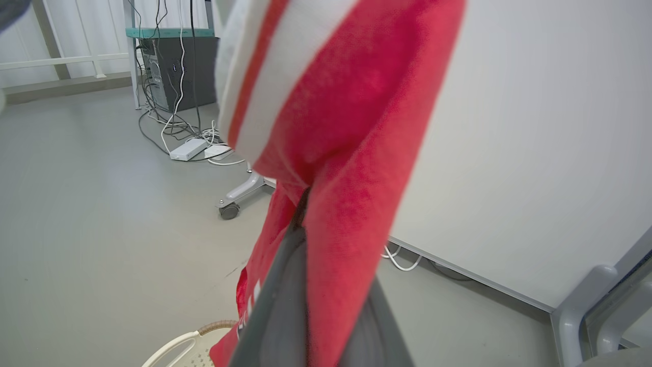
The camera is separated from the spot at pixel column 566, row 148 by 16.9 inches.
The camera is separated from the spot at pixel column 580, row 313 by 20.4 inches.
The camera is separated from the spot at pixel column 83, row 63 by 73.6 inches.
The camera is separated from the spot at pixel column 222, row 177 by 42.3 inches.
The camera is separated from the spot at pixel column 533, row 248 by 20.8 inches.
